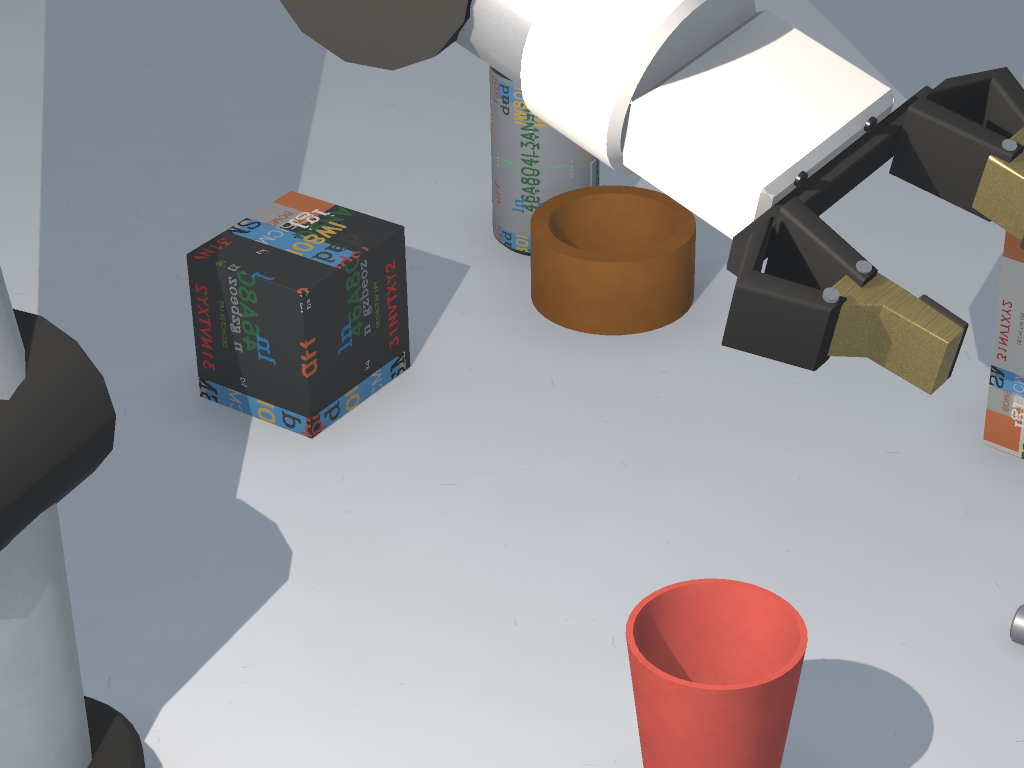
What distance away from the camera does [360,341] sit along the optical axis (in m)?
1.280

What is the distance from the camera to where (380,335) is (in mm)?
1295

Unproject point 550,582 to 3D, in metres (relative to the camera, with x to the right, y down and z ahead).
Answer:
(0.019, 0.098, 1.155)

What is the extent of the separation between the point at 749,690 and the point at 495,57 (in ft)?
1.052

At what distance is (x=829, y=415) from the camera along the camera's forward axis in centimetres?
128.2

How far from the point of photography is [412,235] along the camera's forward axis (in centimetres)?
146.7

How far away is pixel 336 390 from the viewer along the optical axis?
127.4 cm

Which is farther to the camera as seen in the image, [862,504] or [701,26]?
[862,504]

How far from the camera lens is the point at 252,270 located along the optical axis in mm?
1242

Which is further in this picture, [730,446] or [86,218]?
[86,218]

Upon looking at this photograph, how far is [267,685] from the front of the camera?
109.0 cm

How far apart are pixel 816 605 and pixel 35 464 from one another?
41.8 cm

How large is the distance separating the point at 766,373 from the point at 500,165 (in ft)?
0.721

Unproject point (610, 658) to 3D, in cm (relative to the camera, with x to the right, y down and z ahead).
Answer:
(4.6, 12.9, 110.3)

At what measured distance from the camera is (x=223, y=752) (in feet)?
3.444

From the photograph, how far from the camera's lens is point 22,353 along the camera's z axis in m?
0.897

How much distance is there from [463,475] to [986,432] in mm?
279

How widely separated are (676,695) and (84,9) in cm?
101.9

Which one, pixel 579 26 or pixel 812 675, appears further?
pixel 812 675

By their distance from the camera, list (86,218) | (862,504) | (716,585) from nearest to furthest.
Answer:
(716,585), (862,504), (86,218)

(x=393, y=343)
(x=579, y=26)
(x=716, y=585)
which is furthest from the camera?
(x=393, y=343)

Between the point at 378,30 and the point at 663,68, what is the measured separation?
3.86 inches

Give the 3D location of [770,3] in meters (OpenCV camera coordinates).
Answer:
(0.196, -0.288, 1.778)
